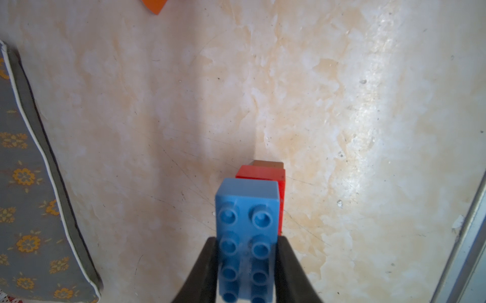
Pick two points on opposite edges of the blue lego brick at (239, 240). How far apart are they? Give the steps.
Physical span ≈ 2.8 cm
Opposite edges: (218, 240), (276, 240)
Span in pixels = 276 - 218 = 58 px
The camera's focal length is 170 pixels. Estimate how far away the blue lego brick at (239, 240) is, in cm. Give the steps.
Distance from the camera = focal length * physical span / span in pixels = 170 * 2.8 / 58 = 8.2 cm
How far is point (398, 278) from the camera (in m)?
0.18
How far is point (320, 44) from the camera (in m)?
0.15
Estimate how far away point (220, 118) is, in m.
0.18
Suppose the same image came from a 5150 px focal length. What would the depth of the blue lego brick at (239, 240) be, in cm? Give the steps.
Distance from the camera = focal length * physical span / span in pixels = 5150 * 2.8 / 58 = 248.6 cm
